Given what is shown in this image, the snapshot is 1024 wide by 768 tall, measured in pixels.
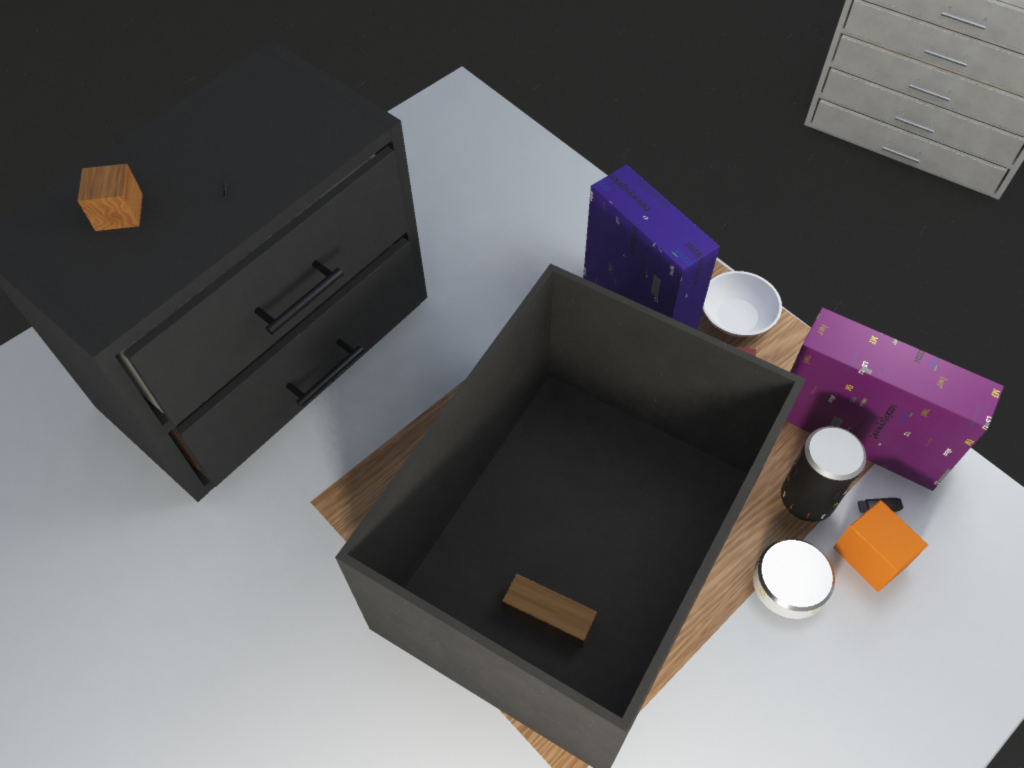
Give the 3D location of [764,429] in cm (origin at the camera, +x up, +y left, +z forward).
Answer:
(-5.1, -28.3, 103.8)

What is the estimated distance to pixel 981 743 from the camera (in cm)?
96.6

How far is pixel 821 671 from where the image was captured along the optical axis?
3.303ft

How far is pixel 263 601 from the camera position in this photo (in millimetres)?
1056

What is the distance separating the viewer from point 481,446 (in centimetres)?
107.9

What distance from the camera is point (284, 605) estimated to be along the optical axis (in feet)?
3.456

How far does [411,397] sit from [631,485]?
11.95 inches

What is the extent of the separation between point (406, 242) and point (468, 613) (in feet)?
1.479

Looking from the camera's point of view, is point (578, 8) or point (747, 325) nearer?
point (747, 325)

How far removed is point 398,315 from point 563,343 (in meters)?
0.237

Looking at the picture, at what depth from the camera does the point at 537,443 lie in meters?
1.155

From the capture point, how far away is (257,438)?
1.124 metres

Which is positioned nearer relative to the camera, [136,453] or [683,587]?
[683,587]

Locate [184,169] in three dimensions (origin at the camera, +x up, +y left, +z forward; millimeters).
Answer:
(226, 345, 976)

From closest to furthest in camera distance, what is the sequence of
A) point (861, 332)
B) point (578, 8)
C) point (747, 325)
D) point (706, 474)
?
point (861, 332)
point (706, 474)
point (747, 325)
point (578, 8)

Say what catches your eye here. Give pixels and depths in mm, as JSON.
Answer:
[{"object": "box", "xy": [647, 248], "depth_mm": 1075}, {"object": "block", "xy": [879, 545], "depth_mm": 1011}]

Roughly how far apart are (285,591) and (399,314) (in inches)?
15.11

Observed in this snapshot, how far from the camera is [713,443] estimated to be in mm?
1118
